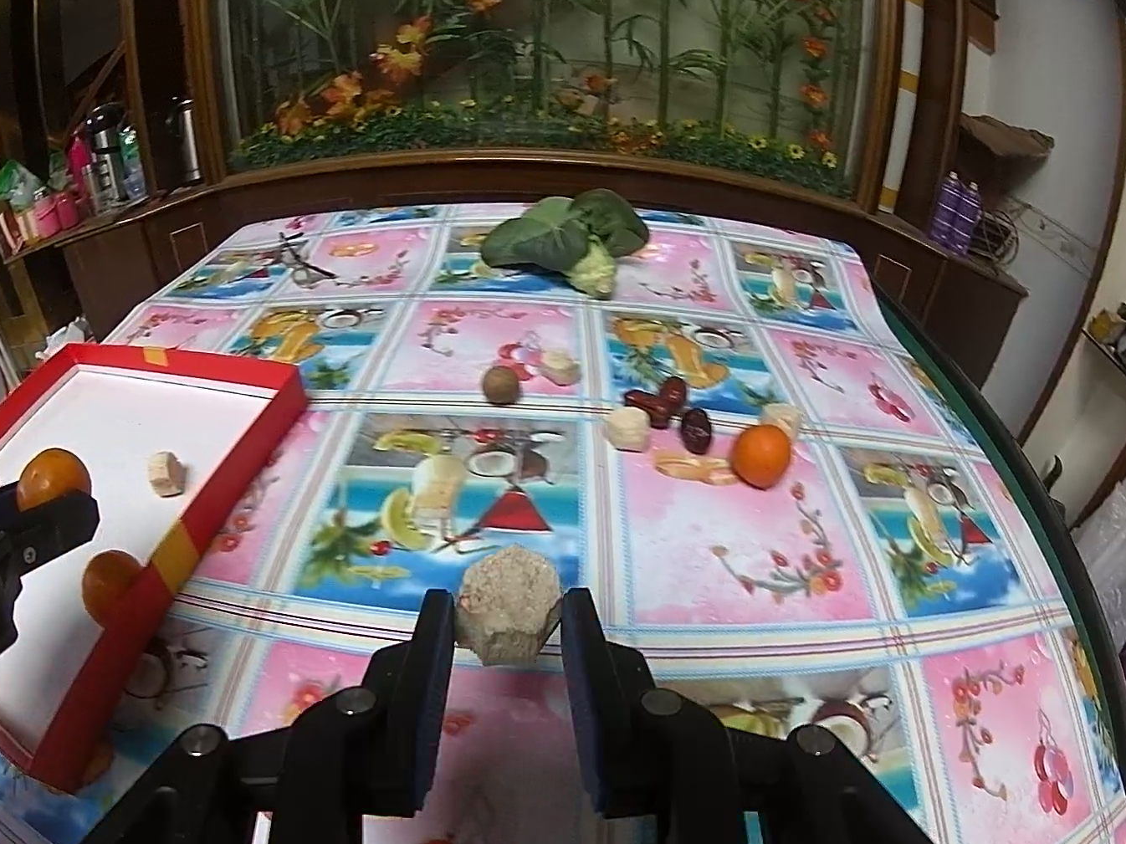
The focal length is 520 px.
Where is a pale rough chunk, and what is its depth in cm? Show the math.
Location: (509, 614)
Opposite edges: (506, 665), (511, 545)
Apparent size = √((511 - 506)² + (665 - 545)²) = 120 px
Real size ≈ 2.9 cm
Depth = focal length · real size / apparent size = 520 · 2.9 / 120 = 12.6 cm
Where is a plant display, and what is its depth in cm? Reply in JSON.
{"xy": [535, 50], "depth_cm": 89.3}
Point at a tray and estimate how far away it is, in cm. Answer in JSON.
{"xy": [207, 525], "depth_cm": 20.9}
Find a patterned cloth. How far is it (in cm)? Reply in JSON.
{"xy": [718, 579], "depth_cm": 20.2}
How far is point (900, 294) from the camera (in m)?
0.97
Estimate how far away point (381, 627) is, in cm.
18.8
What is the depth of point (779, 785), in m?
0.06
